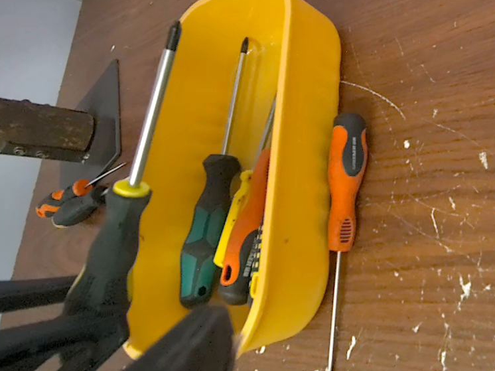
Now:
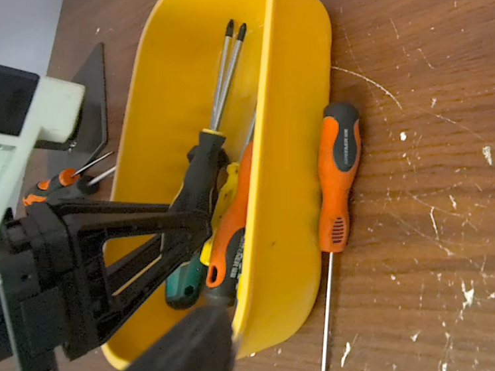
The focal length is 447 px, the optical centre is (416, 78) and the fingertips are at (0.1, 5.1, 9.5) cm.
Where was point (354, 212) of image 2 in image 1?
[360, 214]
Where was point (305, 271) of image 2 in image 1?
[315, 269]
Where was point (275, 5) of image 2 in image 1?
[291, 25]
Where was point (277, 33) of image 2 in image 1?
[293, 50]
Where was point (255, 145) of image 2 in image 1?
[273, 152]
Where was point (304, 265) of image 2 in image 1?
[314, 263]
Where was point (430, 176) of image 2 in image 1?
[431, 180]
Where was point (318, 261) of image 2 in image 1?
[327, 259]
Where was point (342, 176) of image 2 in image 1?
[350, 181]
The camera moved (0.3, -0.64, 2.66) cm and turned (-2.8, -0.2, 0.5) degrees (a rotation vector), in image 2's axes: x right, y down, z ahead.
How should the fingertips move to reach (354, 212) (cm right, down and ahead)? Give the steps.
Match in image 1: (360, 214)
Lens distortion: small
Corrected for the turn = (360, 214) rotated by (2.8, 0.2, -0.5) degrees = (363, 191)
Parallax in y = 191 − 212 = -21 px
Pixels from centre = 191 − 78 = 113 px
Depth = (focal length × move down − pixels from centre × move ahead) ÷ parallax = (447 × (-0.64) − 113 × 2.66) ÷ (-21) = (-286.08 − 300.58) ÷ (-21) = -586.66 ÷ (-21) = 27.9 cm
Right of the camera ≈ -3.9 cm
Down from the camera ≈ 7.8 cm
Offset = (right, down, depth) − fingertips = (-3.9, 7.8, 27.9) − (0.1, 5.1, 9.5) = (-4.0, 2.7, 18.4) cm
Between the fingers? no
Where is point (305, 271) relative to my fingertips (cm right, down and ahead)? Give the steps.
Match in image 1: (315, 269)
Lens distortion: small
Corrected for the turn = (315, 269) rotated by (2.8, 0.2, -0.5) degrees = (320, 244)
Parallax in y = 244 − 271 = -27 px
Pixels from centre = 244 − 78 = 166 px
Depth = (focal length × move down − pixels from centre × move ahead) ÷ parallax = (447 × (-0.64) − 166 × 2.66) ÷ (-27) = (-286.08 − 441.56) ÷ (-27) = -727.64 ÷ (-27) = 26.9 cm
Right of the camera ≈ -6.8 cm
Down from the camera ≈ 10.9 cm
Offset = (right, down, depth) − fingertips = (-6.8, 10.9, 26.9) − (0.1, 5.1, 9.5) = (-6.9, 5.8, 17.4) cm
Between the fingers? no
